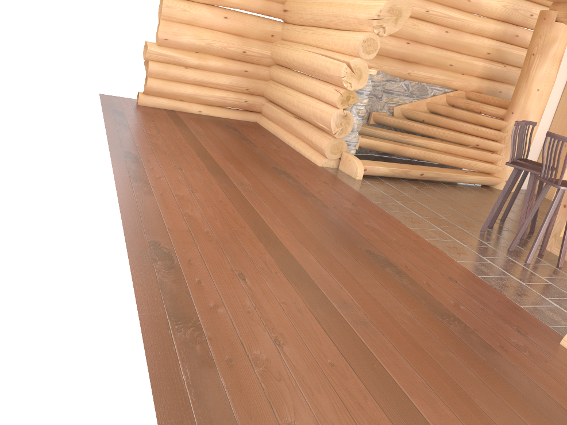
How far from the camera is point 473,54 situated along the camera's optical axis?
9.26 m

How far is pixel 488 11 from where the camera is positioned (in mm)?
8913

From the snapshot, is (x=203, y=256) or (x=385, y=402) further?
(x=203, y=256)

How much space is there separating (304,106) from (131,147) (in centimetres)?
301

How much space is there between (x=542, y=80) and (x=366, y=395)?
735cm

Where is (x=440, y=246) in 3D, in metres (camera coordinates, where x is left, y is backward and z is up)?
(-1.61, -5.23, -0.35)

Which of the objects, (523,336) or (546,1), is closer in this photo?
(523,336)

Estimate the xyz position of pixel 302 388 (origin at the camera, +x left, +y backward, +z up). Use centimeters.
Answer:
(-10, -262, -91)

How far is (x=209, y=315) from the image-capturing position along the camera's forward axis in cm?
310

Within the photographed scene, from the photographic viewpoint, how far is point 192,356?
8.83ft

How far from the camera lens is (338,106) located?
731 cm

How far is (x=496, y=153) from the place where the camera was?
28.6 feet

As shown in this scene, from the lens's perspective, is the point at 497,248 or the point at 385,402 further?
the point at 497,248

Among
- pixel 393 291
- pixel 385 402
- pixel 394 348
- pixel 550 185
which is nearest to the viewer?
pixel 385 402

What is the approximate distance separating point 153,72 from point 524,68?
251 inches

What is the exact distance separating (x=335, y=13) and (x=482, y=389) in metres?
6.16

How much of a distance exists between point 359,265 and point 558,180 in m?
2.59

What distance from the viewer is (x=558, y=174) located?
28.3ft

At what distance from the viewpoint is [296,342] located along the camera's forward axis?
3018 millimetres

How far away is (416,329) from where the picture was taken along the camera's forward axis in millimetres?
3454

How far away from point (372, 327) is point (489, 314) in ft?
3.73

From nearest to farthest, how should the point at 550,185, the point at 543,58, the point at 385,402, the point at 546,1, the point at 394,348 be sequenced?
the point at 385,402
the point at 394,348
the point at 550,185
the point at 543,58
the point at 546,1

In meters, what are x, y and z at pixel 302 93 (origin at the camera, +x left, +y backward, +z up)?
(-0.32, -8.62, 2.01)
